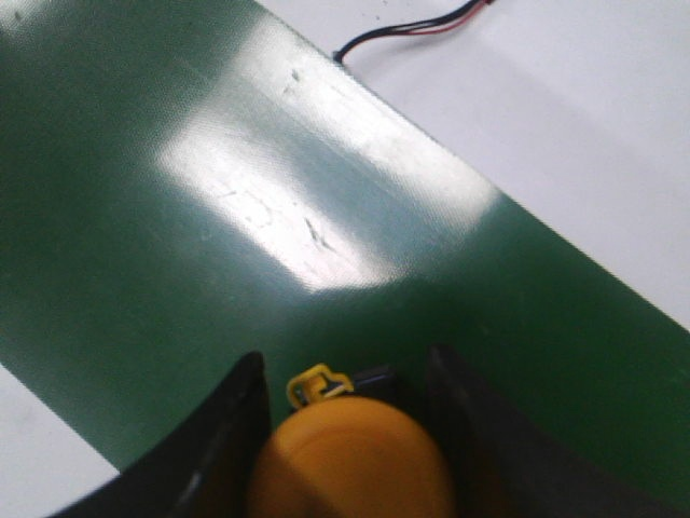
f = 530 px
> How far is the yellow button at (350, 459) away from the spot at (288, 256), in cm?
~9.2 cm
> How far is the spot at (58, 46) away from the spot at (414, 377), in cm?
~16.6 cm
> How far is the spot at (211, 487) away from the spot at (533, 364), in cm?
~12.3 cm
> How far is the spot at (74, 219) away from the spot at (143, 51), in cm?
~6.2 cm
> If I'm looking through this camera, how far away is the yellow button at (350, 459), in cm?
~9.2 cm
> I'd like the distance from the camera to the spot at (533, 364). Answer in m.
~0.167 m
